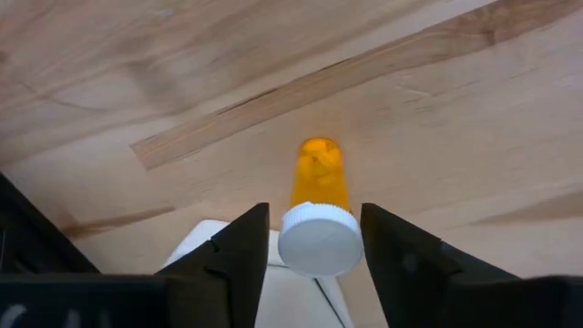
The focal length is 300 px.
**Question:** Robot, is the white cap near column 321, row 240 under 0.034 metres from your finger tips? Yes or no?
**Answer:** yes

